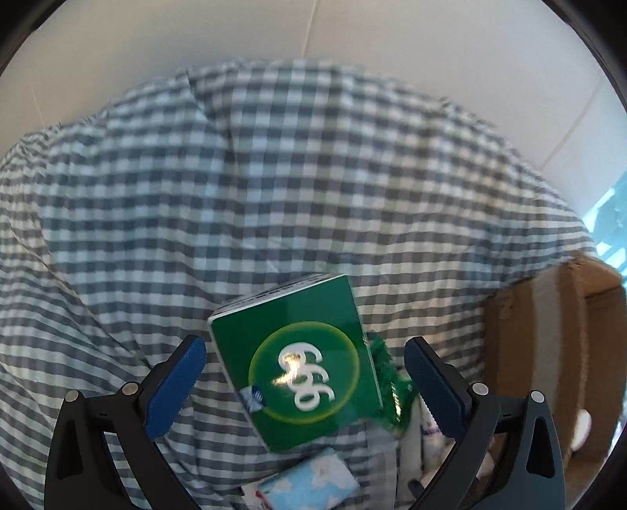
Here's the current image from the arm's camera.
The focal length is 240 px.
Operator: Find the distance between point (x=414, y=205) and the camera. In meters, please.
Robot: 0.178 meters
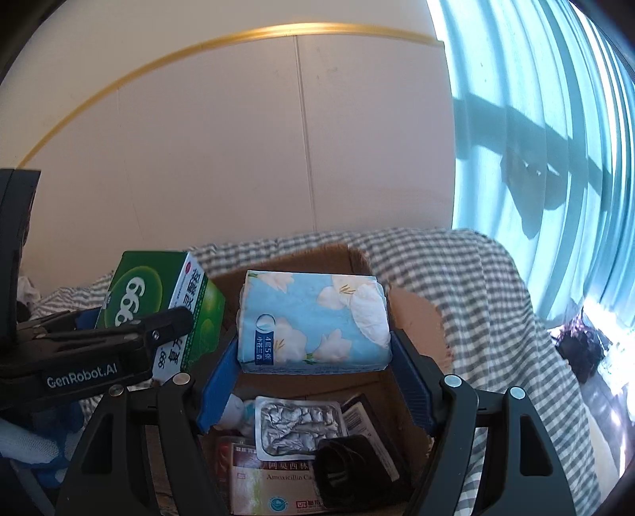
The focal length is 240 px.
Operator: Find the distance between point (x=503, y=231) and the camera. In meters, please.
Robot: 0.634 meters
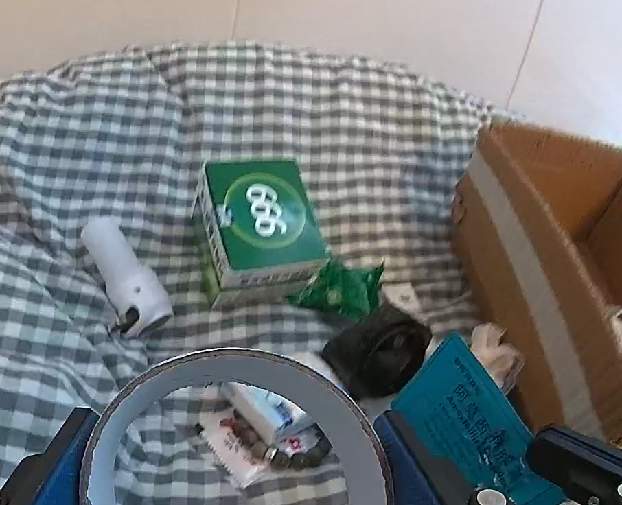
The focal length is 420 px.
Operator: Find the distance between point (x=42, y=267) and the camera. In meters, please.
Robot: 0.271 meters
